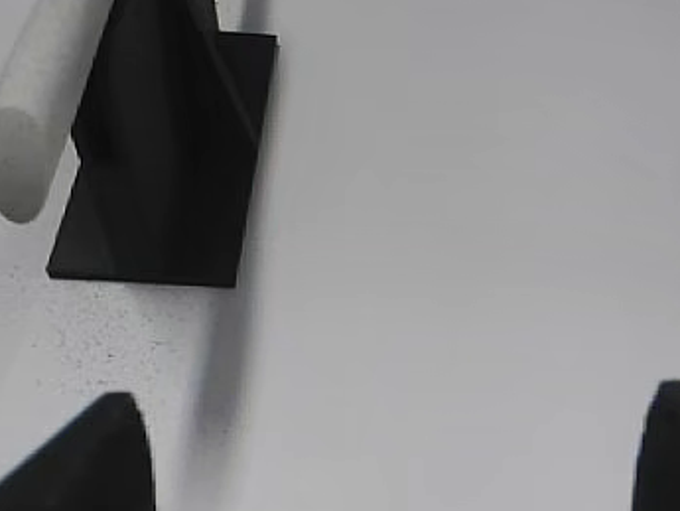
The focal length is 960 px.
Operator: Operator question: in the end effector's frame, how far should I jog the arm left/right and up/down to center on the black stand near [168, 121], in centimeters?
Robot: left 9.0 cm / down 3.7 cm
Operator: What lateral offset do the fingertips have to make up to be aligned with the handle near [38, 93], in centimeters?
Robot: left 9.7 cm
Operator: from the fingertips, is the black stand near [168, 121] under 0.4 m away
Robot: yes
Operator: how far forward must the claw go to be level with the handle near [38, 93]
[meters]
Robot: 0.167 m
